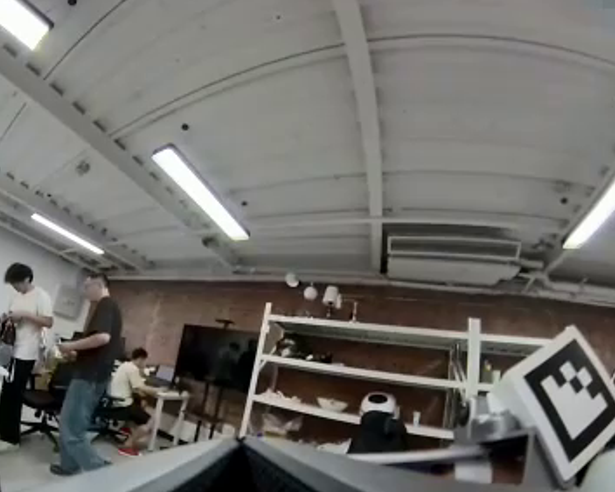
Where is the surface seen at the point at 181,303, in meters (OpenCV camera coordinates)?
(-1.980, 0.863, 3.762)

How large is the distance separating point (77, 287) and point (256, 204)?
450.9cm

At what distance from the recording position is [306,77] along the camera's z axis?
62.47 inches

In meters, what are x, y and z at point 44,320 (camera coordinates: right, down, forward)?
(-2.188, 0.513, 1.435)

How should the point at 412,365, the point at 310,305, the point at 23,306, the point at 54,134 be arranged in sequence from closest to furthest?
the point at 23,306 < the point at 54,134 < the point at 412,365 < the point at 310,305

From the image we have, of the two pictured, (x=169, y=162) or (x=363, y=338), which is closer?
(x=169, y=162)

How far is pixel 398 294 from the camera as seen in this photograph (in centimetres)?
314.4

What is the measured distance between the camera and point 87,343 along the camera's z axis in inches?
50.55

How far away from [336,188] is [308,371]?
1947 millimetres

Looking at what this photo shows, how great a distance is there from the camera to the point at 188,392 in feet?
9.23

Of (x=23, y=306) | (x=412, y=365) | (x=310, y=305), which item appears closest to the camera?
(x=23, y=306)

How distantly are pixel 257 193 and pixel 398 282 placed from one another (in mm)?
1871

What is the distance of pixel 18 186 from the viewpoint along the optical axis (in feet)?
7.40

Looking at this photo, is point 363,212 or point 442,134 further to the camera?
point 363,212

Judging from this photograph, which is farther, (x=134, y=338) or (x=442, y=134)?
(x=134, y=338)

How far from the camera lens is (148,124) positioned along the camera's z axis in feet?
6.07

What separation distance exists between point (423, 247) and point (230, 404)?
9.002ft

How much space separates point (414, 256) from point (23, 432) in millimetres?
4304

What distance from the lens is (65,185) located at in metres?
2.42

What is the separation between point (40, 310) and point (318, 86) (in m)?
2.75

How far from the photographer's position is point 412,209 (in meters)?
2.54

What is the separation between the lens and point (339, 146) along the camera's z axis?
204.8 centimetres

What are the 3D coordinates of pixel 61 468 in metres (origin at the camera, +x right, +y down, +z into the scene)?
(-1.781, 1.615, 0.916)
